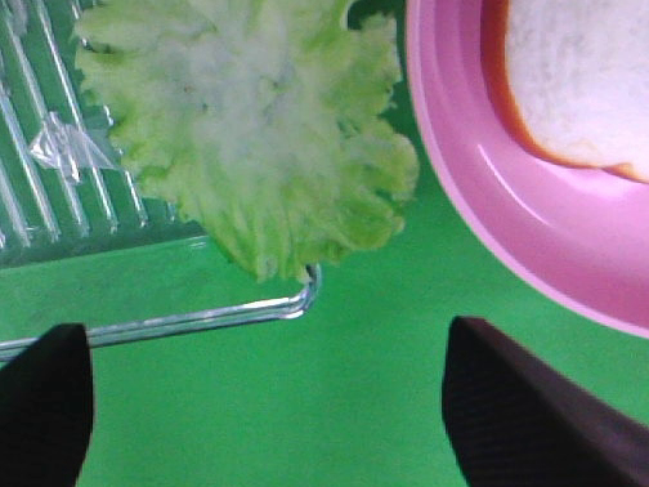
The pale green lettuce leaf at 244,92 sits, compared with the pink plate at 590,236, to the left in the photo.
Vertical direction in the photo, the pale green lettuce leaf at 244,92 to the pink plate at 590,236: down.
